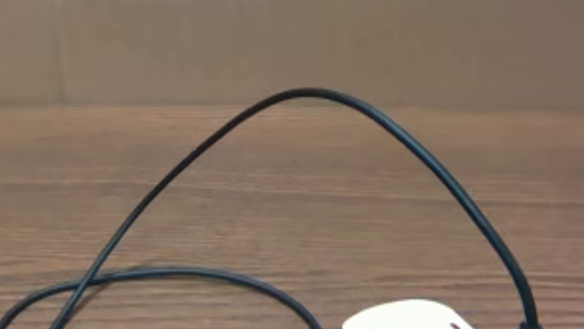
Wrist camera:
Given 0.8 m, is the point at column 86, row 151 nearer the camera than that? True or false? True
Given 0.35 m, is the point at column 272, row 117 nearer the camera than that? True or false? False
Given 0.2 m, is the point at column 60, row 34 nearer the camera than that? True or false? False
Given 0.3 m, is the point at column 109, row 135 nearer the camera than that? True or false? False
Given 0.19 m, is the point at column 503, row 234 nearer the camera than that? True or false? False
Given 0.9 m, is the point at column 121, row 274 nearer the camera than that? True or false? True
